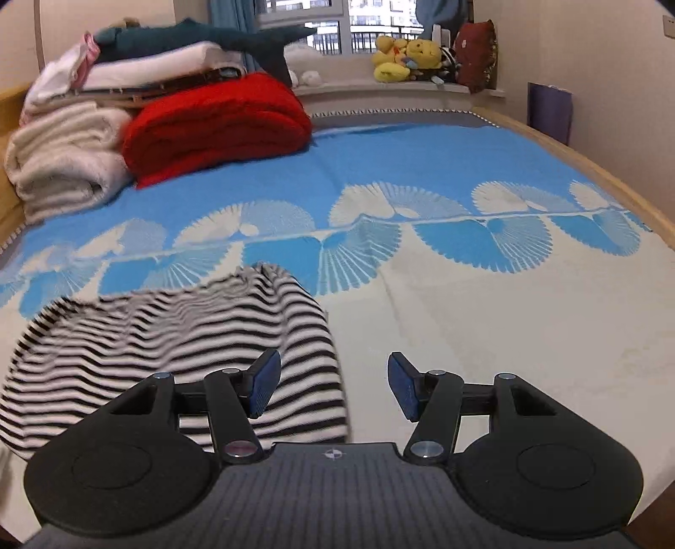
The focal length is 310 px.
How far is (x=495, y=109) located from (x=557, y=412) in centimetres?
160.6

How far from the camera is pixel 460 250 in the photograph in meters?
0.460

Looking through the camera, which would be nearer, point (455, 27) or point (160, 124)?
point (160, 124)

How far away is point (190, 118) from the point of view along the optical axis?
2.370 ft

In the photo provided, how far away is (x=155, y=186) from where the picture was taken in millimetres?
818

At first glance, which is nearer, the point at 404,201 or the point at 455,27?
the point at 404,201

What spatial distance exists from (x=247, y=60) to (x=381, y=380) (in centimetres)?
105.3

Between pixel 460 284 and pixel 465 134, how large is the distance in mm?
798

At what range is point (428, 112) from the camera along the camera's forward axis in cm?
119.1

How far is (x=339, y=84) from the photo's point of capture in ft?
3.858

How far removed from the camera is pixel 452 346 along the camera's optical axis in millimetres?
324

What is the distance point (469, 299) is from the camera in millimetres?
378

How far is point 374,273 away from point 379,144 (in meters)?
0.600

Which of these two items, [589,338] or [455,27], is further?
[455,27]

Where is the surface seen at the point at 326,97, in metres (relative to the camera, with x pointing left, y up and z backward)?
(0.037, 0.797, -1.196)

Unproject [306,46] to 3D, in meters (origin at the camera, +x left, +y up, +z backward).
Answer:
(0.128, 1.054, -1.119)

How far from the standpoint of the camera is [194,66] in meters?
0.711

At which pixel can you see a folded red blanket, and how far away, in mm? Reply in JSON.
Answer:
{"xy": [219, 123], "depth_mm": 751}
